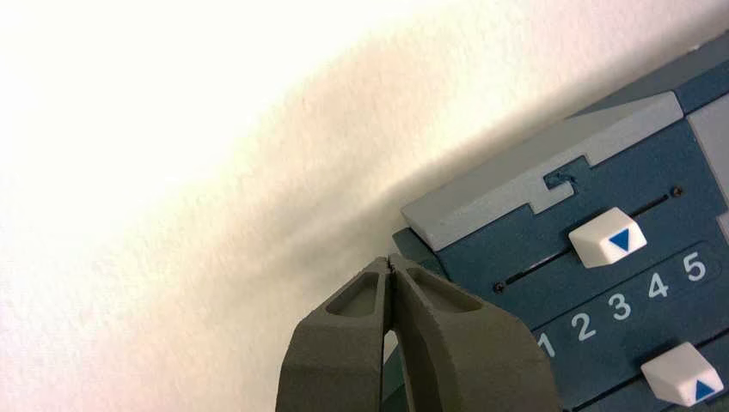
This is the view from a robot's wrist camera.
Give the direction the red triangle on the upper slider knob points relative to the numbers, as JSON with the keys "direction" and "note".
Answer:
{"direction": "toward the numbers", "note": "The triangle is blue, not red."}
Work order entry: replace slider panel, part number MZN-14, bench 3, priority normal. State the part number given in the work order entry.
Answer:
The part number is MZN-14.
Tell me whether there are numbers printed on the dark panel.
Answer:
Yes, there are.
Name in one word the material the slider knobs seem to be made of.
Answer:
Plastic
Given the white slider at [607, 241] and point [99, 382], return the one farther from the camera. Tell me briefly.
Answer:
Looks like point [99, 382].
